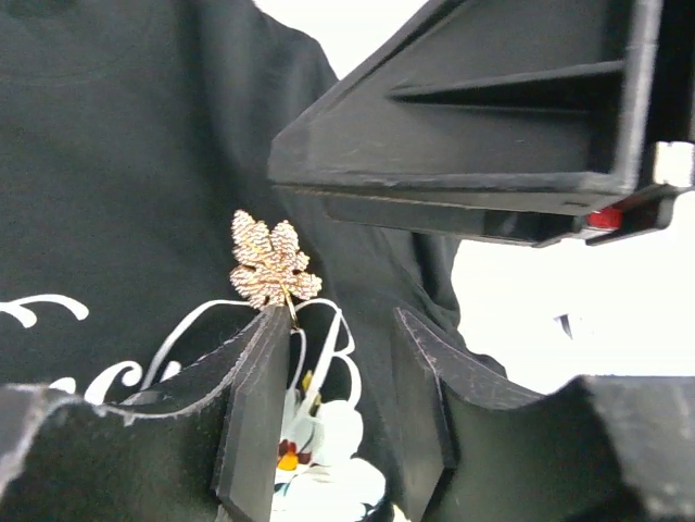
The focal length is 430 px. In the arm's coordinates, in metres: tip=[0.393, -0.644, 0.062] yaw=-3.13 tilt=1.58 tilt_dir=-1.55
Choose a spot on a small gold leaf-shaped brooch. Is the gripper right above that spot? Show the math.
Small gold leaf-shaped brooch: pixel (268, 276)
Going straight down, the gripper lands at: (339, 315)
Gap right in the picture ≈ -0.017 m
Gap up in the picture ≈ 0.023 m
Picture right, in the arm's axes = (cos(yaw), sin(yaw)) = (cos(-3.13), sin(-3.13)) = (-1.000, -0.012)
Picture up, in the arm's axes = (-sin(yaw), cos(yaw)) = (0.012, -1.000)
Move = gap right × picture right + gap up × picture up = -0.017 × (-1.000, -0.012) + 0.023 × (0.012, -1.000) = (0.017, -0.023) m
New position = tip + move = (0.393, -0.644) + (0.017, -0.023) = (0.410, -0.667) m
Length of the move = √(0.017² + (-0.023)²) = 0.029 m
Lined up (within 0.02 m)? 0.029 ≥ 0.02, so no
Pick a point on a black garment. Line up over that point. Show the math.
Black garment: pixel (143, 108)
Going straight down, the gripper lands at: (339, 315)
Gap right in the picture ≈ -0.083 m
Gap up in the picture ≈ 0.068 m
Picture right, in the arm's axes = (cos(yaw), sin(yaw)) = (cos(-3.13), sin(-3.13)) = (-1.000, -0.012)
Picture up, in the arm's axes = (-sin(yaw), cos(yaw)) = (0.012, -1.000)
Move = gap right × picture right + gap up × picture up = -0.083 × (-1.000, -0.012) + 0.068 × (0.012, -1.000) = (0.084, -0.067) m
New position = tip + move = (0.393, -0.644) + (0.084, -0.067) = (0.477, -0.711) m
Length of the move = √(0.084² + (-0.067)²) = 0.107 m
Lined up already (within 0.02 m)? 0.107 ≥ 0.02, so no
